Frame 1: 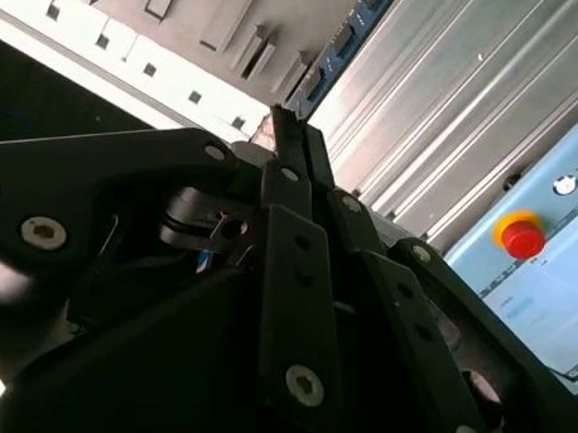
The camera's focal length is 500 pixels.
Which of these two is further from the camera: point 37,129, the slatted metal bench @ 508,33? point 37,129
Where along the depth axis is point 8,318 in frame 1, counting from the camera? 7.1 cm
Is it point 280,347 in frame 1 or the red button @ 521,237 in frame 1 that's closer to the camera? point 280,347 in frame 1
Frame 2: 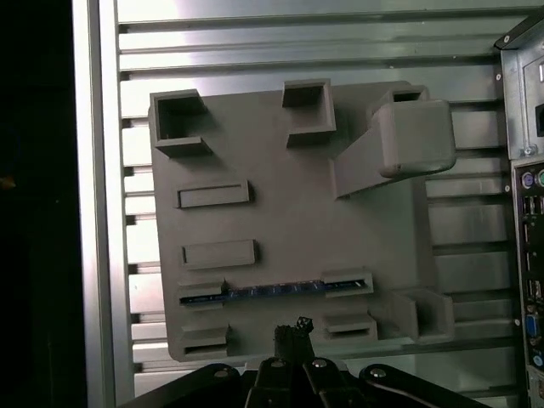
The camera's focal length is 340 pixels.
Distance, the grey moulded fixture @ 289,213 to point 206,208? 6.5 cm
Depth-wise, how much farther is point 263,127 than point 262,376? 16.4 cm
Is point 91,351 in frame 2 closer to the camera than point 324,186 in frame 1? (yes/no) no
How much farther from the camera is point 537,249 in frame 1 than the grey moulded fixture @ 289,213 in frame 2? 12.5 cm
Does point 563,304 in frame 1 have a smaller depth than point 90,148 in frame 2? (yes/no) no
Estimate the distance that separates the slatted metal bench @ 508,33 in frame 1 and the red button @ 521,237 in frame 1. 14.9 cm
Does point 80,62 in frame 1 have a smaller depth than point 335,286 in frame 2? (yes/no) no
